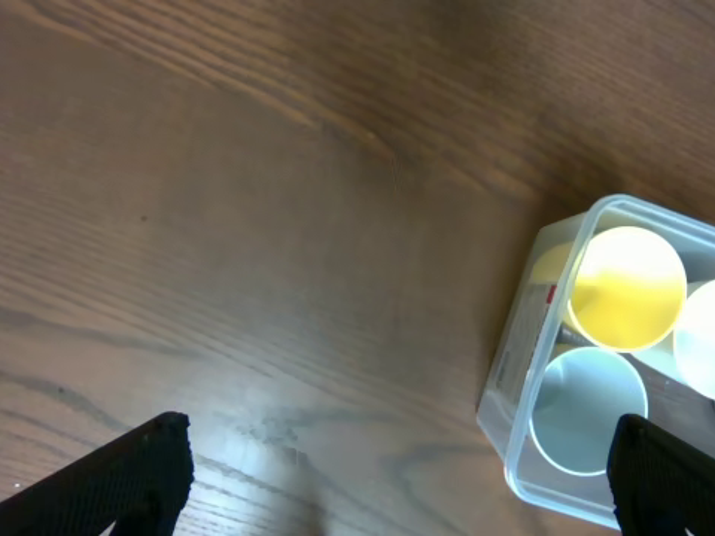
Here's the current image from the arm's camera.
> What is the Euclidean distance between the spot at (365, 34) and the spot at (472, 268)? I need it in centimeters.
19.0 centimeters.
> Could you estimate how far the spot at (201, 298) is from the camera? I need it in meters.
0.349 meters.
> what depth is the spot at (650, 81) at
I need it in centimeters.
37.0 centimeters.
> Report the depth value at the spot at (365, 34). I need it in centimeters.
35.5 centimeters.
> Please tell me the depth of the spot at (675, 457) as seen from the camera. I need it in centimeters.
7.0 centimeters.
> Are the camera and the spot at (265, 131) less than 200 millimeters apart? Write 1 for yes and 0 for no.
0
